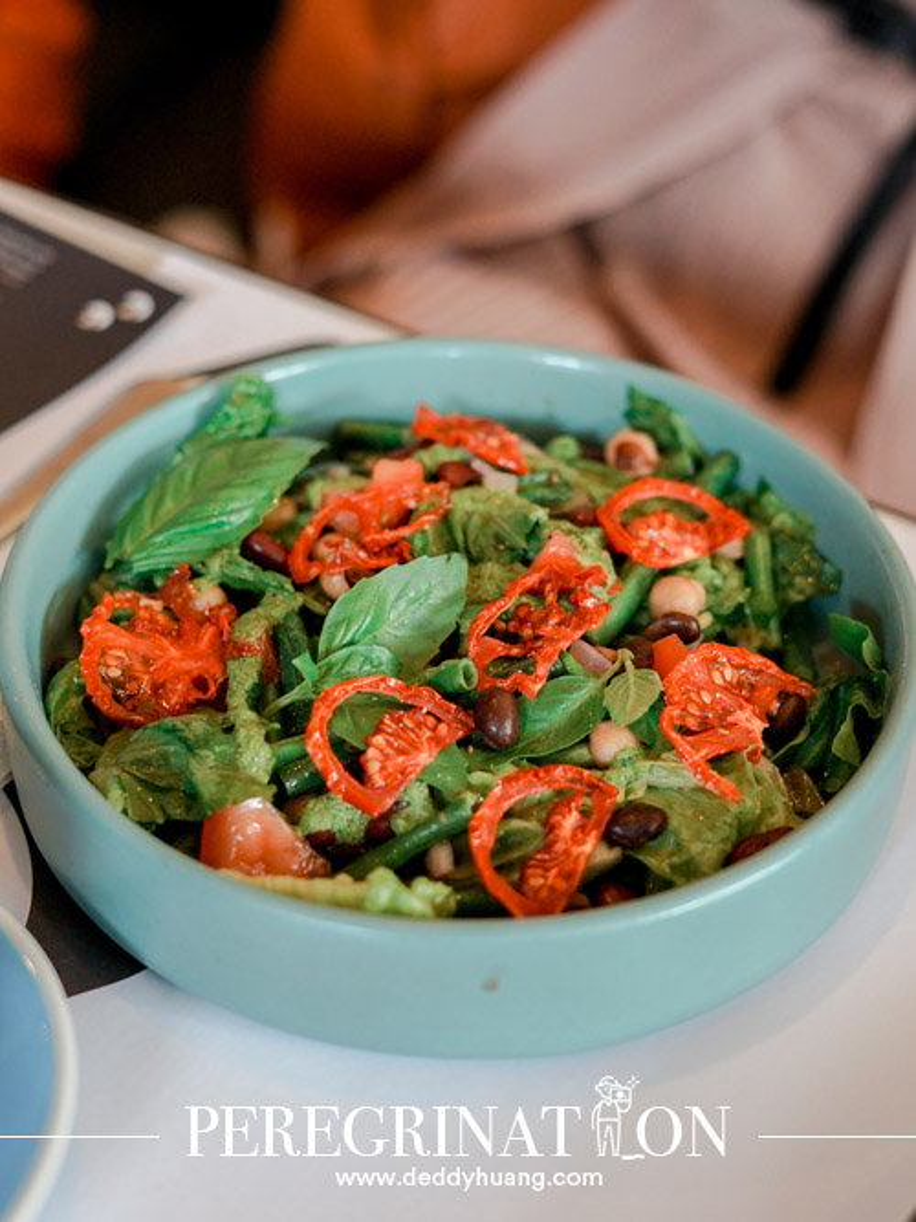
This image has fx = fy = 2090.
The estimated length of the salad near (464, 662) is 0.19 m.
To fit around the sun-dried tomato slice near (385, 741), the fingers should spread 0.03 m.
The vector from the green bean near (414, 840) to the sun-dried tomato slice near (385, 741) has a length of 0.02 m.
Going straight from the salad near (464, 662) to the green lettuce leaf near (363, 893) covers 0.07 m.
In terms of distance to the camera, between the green lettuce leaf near (363, 893) and the basil leaf near (206, 502) the larger belongs to the basil leaf.
